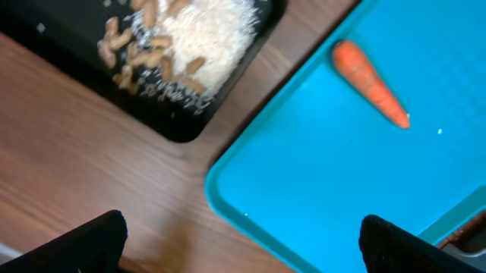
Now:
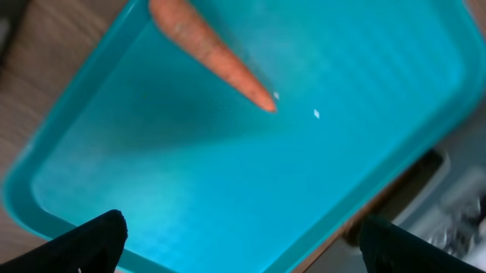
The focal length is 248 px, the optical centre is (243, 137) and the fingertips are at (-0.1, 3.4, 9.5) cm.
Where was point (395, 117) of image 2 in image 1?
out of view
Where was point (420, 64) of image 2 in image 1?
out of view
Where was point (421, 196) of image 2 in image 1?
out of view
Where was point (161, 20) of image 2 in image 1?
[343, 62]
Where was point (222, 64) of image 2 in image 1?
[378, 93]
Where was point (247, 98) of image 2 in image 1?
[390, 118]
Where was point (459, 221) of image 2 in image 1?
out of view
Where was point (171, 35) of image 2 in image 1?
[346, 72]
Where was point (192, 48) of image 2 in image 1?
[359, 81]
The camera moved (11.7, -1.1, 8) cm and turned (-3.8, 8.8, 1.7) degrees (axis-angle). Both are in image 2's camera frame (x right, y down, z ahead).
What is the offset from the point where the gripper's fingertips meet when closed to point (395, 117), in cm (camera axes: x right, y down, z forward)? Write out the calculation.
In image 1: out of view, so can't triangulate
Depth ≈ 26.4 cm
Right of the camera = (x − centre x) × depth / focal length = (395 − 243) × 26.4 / 248 = 16.2 cm
Down from the camera = (y − centre y) × depth / focal length = (117 − 137) × 26.4 / 248 = -2.1 cm
Offset = (right, down, depth) − fingertips = (16.2, -2.1, 26.4) − (-0.1, 3.4, 9.5) = (16.3, -5.5, 16.9) cm
Between the fingers? no
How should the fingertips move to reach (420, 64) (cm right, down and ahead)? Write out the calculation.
In image 1: out of view, so can't triangulate
Depth ≈ 24.5 cm
Right of the camera ≈ 17.7 cm
Down from the camera ≈ -7.3 cm
Offset = (right, down, depth) − fingertips = (17.7, -7.3, 24.5) − (-0.1, 3.4, 9.5) = (17.8, -10.7, 15.0) cm
Between the fingers? no
